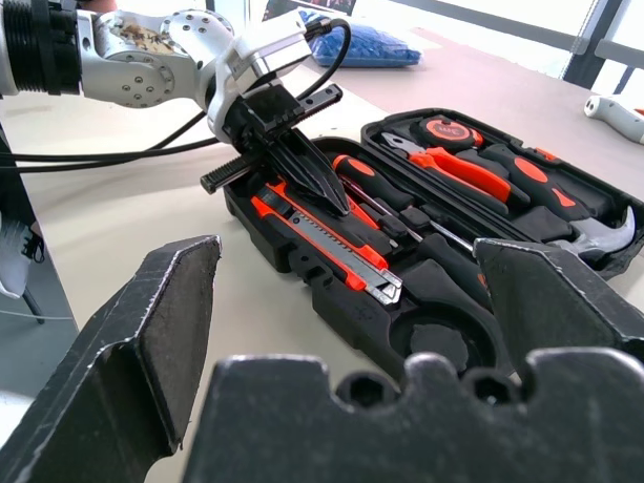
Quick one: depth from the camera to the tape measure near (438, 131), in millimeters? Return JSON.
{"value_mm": 409}

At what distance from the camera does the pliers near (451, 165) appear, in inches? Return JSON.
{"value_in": 14.3}

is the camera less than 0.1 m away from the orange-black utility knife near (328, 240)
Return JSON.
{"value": false}

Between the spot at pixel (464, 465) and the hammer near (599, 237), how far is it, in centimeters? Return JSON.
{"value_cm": 32.5}

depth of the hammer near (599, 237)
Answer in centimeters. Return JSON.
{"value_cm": 30.3}

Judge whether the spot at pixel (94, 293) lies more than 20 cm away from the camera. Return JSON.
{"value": true}

